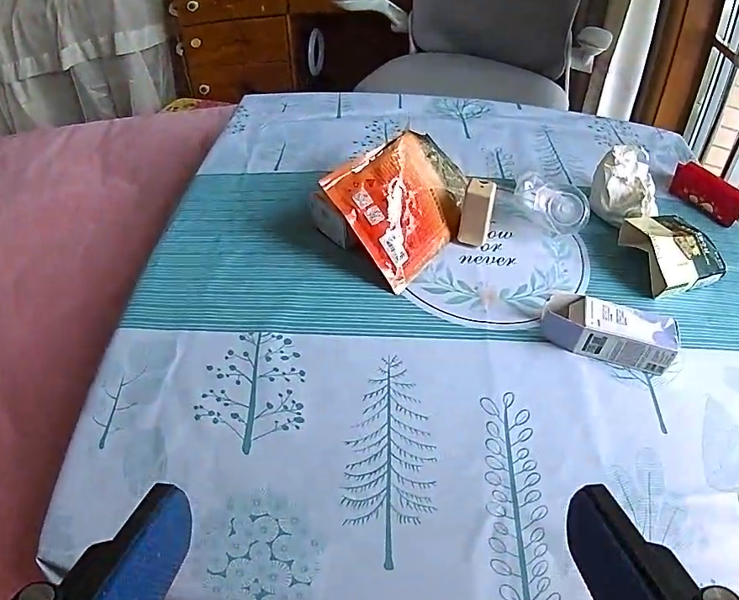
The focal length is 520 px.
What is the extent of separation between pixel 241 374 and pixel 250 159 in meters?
0.30

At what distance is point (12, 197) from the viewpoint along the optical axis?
804 millimetres

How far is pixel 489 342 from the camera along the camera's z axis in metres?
0.40

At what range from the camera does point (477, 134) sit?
0.62 meters

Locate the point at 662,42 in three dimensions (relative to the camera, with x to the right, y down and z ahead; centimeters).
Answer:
(71.5, -66.0, 102.0)

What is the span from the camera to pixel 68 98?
55.02 inches

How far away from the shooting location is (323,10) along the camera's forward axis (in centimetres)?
130.0

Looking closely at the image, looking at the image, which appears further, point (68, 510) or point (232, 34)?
point (232, 34)

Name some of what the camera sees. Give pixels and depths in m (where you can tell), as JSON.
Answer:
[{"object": "red case", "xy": [707, 193], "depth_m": 0.507}, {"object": "clear plastic cup", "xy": [552, 205]}, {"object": "green-and-white carton", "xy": [678, 253], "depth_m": 0.417}, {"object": "orange packet", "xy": [388, 202], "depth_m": 0.429}, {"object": "pale carton", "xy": [611, 330], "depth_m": 0.363}, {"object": "small tan box", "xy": [477, 209], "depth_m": 0.444}]

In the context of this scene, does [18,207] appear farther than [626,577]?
Yes

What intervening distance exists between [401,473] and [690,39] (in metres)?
1.25

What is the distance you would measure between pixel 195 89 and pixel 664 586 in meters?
1.73

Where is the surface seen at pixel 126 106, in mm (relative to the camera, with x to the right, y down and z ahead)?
(-766, -633, 1439)

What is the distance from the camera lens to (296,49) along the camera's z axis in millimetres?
1419

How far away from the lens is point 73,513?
0.989 feet

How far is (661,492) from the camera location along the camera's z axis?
1.004ft

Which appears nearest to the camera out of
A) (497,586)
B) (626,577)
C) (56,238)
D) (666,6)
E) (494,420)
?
(626,577)

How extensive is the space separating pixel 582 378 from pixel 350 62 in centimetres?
145.8
